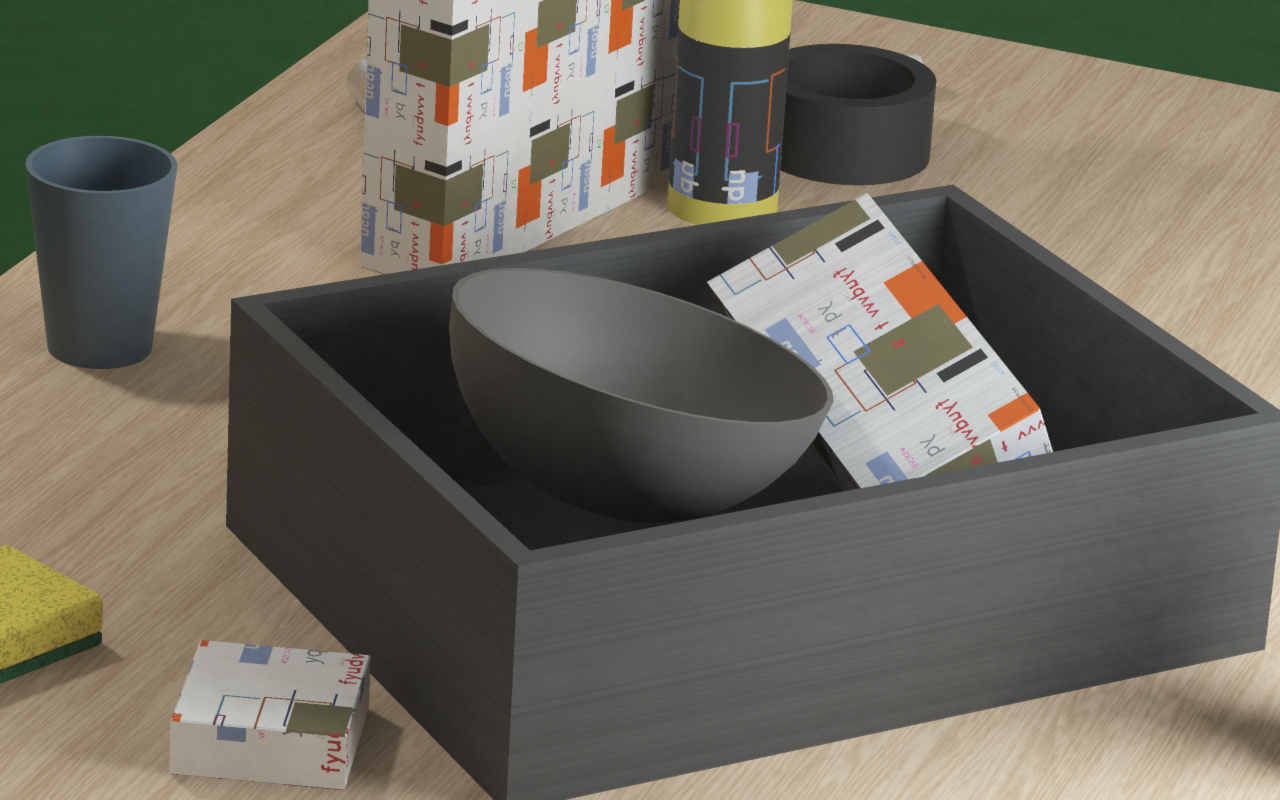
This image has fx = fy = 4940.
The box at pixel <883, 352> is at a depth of 2.3 m.
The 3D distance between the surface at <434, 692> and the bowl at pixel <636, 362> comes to 0.2 m.
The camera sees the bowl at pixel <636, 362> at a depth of 2.3 m.
